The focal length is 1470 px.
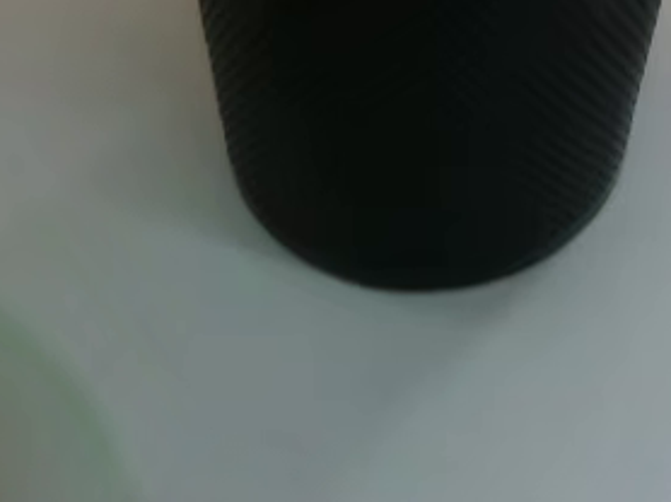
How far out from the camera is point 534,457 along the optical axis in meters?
0.267

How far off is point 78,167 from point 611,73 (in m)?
0.113

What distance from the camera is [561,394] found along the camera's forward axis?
0.896 ft

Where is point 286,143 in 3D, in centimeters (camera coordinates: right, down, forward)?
(-0.9, -1.9, 25.5)

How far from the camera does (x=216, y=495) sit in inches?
10.48

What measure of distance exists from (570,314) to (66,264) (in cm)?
9.8

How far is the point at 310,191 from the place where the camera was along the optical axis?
0.264m

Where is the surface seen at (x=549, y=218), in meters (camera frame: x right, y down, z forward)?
(0.039, -0.006, 0.274)

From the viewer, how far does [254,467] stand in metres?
0.268

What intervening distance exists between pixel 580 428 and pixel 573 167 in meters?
0.047

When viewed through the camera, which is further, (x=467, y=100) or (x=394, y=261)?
(x=394, y=261)

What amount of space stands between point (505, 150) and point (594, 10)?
3.2 centimetres

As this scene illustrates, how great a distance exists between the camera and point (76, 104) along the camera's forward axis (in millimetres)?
310

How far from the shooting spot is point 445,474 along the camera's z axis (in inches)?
10.49

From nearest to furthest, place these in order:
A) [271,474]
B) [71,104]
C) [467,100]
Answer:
[467,100] < [271,474] < [71,104]

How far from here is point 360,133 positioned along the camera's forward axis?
0.241m

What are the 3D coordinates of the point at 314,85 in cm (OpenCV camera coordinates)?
(-0.3, -2.6, 23.4)

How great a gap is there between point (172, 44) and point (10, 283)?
6.5 cm

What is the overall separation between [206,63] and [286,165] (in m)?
0.060

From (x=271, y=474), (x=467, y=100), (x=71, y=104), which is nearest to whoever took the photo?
(x=467, y=100)

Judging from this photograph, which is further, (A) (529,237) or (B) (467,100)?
(A) (529,237)

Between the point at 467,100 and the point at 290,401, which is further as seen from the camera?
the point at 290,401

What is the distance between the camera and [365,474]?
0.267 meters
